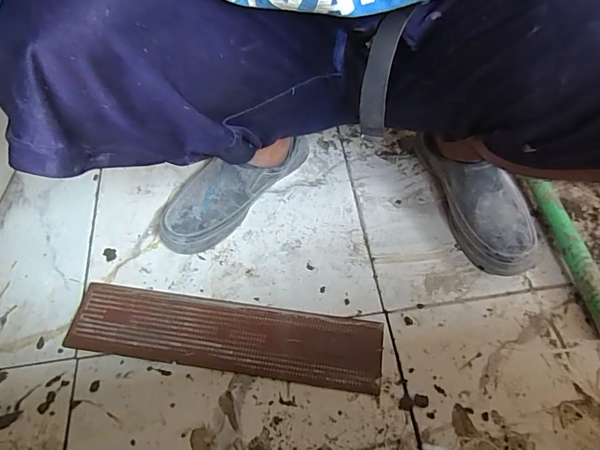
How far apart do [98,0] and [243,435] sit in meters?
0.45

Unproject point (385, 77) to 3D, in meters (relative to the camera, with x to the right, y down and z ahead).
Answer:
(0.076, -0.131, 0.375)

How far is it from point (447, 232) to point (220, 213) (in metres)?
0.32

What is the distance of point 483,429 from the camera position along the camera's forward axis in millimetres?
476

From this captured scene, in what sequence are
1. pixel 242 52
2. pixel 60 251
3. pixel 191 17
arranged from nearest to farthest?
pixel 191 17, pixel 242 52, pixel 60 251

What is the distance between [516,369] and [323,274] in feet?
0.86

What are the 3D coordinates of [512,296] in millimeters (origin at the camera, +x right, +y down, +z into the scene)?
(279, 93, 557)

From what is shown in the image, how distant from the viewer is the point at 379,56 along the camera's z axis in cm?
37.1

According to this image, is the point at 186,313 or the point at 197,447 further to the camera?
the point at 186,313

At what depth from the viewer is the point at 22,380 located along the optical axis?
537 mm

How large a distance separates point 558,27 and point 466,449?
16.71 inches

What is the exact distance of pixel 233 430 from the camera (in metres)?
0.49

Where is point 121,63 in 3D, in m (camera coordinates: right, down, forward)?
(-0.104, -0.094, 0.247)

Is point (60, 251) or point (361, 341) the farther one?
point (60, 251)

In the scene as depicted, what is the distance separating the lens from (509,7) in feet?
1.00

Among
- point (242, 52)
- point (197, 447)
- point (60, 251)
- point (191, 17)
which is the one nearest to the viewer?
point (191, 17)

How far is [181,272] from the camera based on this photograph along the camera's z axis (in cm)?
59.9

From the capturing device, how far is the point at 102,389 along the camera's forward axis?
1.718 feet

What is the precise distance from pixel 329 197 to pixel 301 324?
20.9 centimetres

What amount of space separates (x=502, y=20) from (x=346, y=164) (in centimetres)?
38.6

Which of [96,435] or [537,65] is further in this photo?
[96,435]

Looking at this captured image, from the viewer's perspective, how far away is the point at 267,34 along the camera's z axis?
327 mm

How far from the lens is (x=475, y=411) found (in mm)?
486
